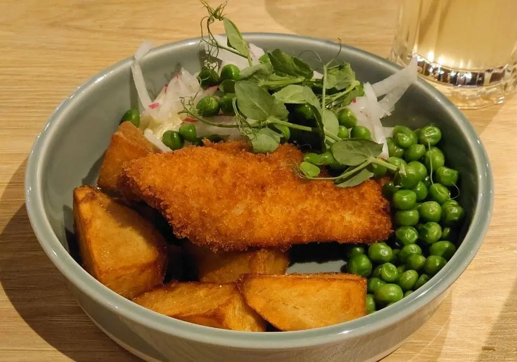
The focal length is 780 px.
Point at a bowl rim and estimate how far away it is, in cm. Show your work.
Location: (256, 337)
Edges: (32, 221), (484, 235)
Apparent size = sqrt((484 - 32)**2 + (235 - 221)**2) = 452 px
Physical size ~ 18.0 cm
Distance = focal length * physical size / apparent size = 780 * 18.0 / 452 = 31.1 cm
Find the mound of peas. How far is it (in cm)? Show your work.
Location: (411, 219)
Edges: (388, 305), (436, 128)
Apparent size = sqrt((436 - 388)**2 + (305 - 128)**2) = 183 px
Physical size ~ 8.5 cm
Distance = focal length * physical size / apparent size = 780 * 8.5 / 183 = 36.2 cm
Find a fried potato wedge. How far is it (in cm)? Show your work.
Location: (204, 305)
Edges: (135, 298), (265, 322)
Apparent size = sqrt((265 - 135)**2 + (322 - 298)**2) = 132 px
Physical size ~ 5.3 cm
Distance = focal length * physical size / apparent size = 780 * 5.3 / 132 = 31.3 cm
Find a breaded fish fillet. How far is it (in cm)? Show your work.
Location: (253, 199)
Edges: (120, 178), (389, 220)
Apparent size = sqrt((389 - 120)**2 + (220 - 178)**2) = 272 px
Physical size ~ 12.0 cm
Distance = focal length * physical size / apparent size = 780 * 12.0 / 272 = 34.4 cm
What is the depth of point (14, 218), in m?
0.389
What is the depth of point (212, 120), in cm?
39.3
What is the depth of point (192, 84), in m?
0.414
